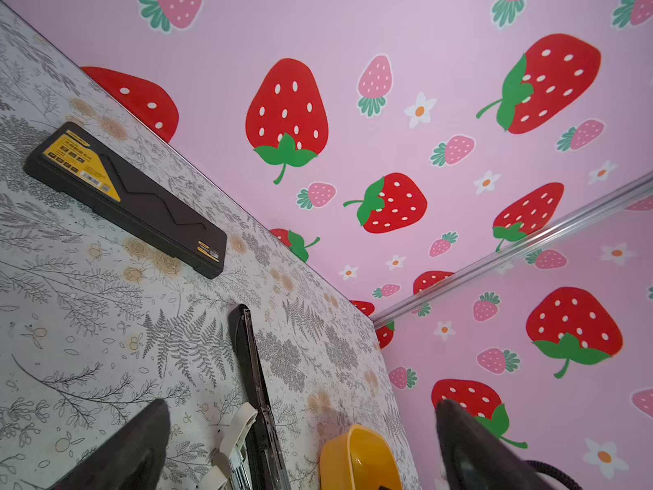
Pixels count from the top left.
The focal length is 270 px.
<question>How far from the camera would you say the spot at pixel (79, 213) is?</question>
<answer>The spot at pixel (79, 213) sits 29.9 cm from the camera.</answer>
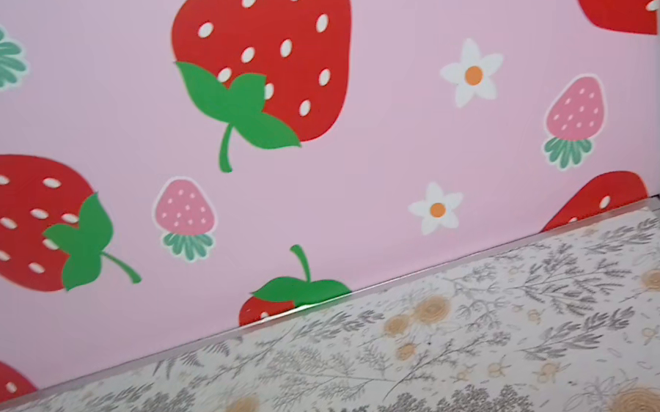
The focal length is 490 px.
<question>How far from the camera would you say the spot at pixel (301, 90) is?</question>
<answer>The spot at pixel (301, 90) sits 51.7 cm from the camera.</answer>
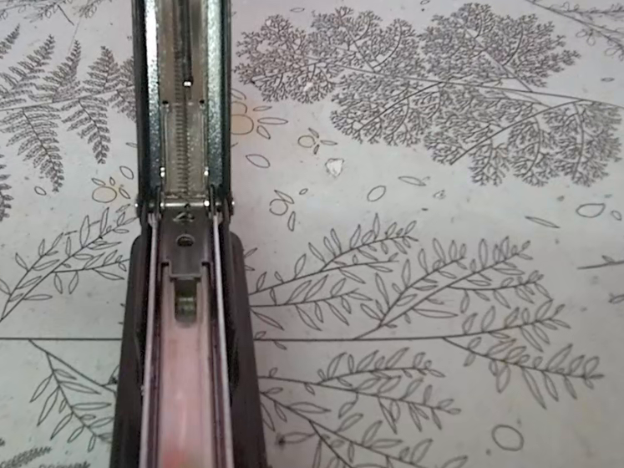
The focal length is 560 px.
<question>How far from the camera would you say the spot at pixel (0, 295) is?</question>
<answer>The spot at pixel (0, 295) sits 14.8 cm from the camera.</answer>
